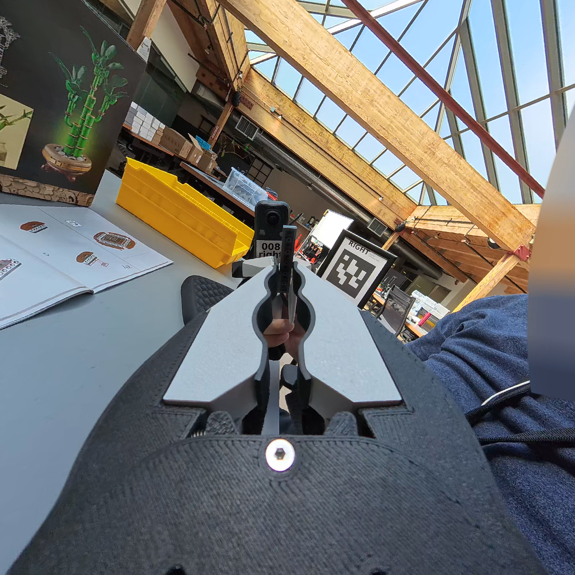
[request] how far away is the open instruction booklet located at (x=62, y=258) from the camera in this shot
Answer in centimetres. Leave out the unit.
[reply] 29.1
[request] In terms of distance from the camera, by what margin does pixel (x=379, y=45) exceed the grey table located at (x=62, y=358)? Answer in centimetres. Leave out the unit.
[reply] 437.7
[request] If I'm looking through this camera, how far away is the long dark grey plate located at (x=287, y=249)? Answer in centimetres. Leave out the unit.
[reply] 14.2
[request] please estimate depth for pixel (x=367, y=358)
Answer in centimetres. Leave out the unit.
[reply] 7.6
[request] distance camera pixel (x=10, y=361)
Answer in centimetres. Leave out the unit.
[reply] 17.4
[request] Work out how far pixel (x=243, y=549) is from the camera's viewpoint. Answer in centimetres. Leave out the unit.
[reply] 3.9
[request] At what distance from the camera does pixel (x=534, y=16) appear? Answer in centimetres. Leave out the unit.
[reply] 363.8
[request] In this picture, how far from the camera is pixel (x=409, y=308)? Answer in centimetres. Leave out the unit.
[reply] 233.6
